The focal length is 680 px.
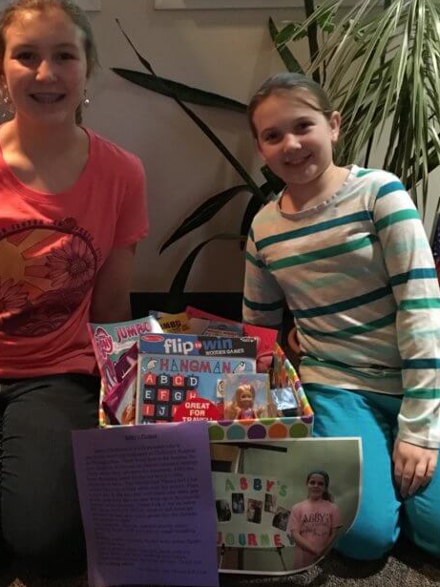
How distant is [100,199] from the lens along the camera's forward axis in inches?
48.4

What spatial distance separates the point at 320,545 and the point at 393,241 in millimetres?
497

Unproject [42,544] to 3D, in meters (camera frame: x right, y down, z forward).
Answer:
(-0.28, 0.39, 1.06)

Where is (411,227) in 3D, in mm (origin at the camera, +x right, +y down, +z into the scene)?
(317, -111, 1146)

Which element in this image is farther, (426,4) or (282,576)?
(426,4)

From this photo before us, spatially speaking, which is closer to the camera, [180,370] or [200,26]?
[180,370]

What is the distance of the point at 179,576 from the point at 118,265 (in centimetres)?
55

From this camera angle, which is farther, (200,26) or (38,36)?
(200,26)

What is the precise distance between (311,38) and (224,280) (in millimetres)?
726

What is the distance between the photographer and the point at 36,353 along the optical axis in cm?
124

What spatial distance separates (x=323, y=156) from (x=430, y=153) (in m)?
0.35

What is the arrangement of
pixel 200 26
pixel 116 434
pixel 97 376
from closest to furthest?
pixel 116 434
pixel 97 376
pixel 200 26

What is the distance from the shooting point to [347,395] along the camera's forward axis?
4.08ft

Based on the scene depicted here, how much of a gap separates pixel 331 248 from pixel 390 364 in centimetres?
23

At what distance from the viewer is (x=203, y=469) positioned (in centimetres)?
103

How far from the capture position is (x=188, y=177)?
6.06 ft

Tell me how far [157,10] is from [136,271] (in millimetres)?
716

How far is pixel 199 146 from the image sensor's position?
1.82m

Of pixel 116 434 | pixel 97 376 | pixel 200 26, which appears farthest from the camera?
pixel 200 26

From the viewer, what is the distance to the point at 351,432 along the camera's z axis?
1193 mm

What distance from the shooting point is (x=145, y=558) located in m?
1.08

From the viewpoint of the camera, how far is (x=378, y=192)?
3.85ft

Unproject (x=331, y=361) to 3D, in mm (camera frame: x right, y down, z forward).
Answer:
(204, 124, 1275)
